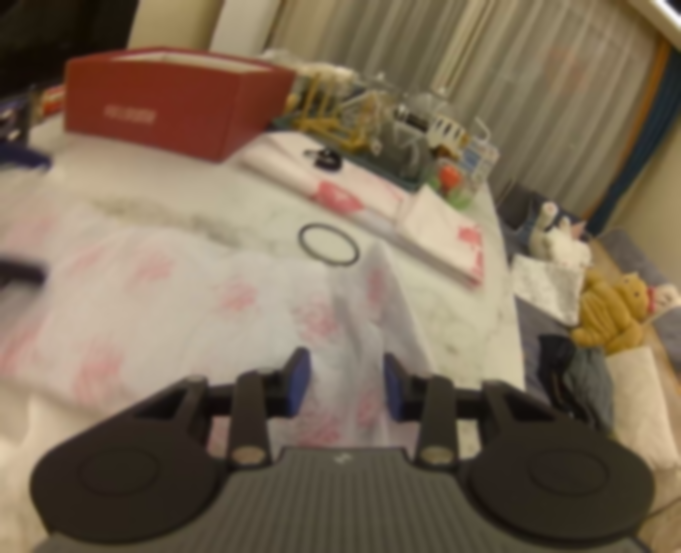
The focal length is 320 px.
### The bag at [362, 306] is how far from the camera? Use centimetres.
19.5 centimeters

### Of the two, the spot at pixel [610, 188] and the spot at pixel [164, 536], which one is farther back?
The spot at pixel [610, 188]

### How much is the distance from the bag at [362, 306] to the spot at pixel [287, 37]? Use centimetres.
242.2 centimeters

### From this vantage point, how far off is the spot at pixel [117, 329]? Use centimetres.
12.3 centimeters

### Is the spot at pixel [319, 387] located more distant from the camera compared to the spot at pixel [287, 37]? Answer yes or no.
No

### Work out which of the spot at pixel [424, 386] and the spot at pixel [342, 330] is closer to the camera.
The spot at pixel [424, 386]

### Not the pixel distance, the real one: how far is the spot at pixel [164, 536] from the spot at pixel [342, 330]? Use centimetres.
14.9 centimeters

